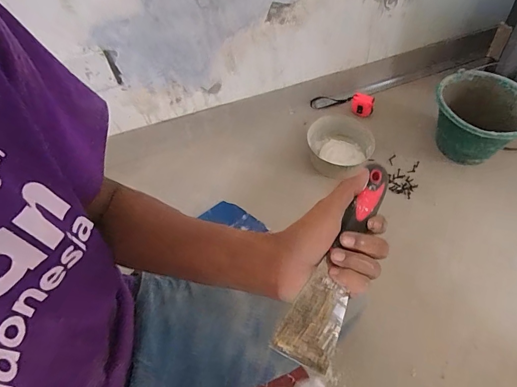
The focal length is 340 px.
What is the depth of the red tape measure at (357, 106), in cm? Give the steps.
Endpoints: (311, 100), (373, 111)
Real size ≈ 20.9 cm
Size in pixels = √((373 - 311)² + (111 - 100)²) = 63 px
Distance = focal length · real size / size in pixels = 340 · 20.9 / 63 = 112.8 cm
